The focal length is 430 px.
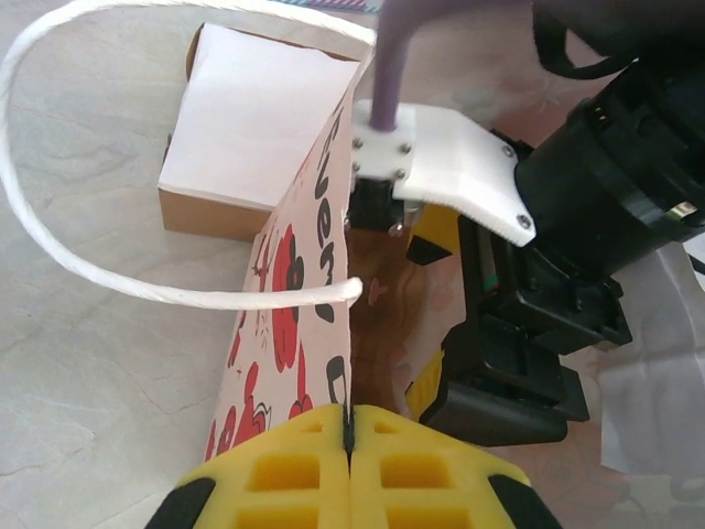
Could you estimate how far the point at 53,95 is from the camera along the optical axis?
1.328 feet

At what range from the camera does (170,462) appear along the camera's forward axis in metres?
0.301

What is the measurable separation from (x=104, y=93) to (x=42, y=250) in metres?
0.178

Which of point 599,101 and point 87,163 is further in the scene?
point 87,163

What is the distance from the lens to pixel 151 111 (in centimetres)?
42.7

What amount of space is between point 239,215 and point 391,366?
0.170 m

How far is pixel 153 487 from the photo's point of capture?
11.48 inches

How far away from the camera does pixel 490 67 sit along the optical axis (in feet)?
0.590

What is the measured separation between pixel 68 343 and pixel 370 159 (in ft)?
0.945

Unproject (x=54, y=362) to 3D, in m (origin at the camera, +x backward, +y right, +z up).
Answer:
(-0.308, -0.210, -0.069)

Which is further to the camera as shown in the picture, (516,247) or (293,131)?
(293,131)

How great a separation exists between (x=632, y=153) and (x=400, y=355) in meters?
0.216

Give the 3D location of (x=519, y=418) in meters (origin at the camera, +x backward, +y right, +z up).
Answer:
(-0.158, 0.064, -0.056)

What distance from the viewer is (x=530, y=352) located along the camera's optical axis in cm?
15.3

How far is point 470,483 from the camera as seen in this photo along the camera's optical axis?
2.36 inches

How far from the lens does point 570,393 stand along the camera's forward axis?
16.4 cm

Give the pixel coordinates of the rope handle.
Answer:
[165,293]

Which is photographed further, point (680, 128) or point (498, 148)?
point (498, 148)
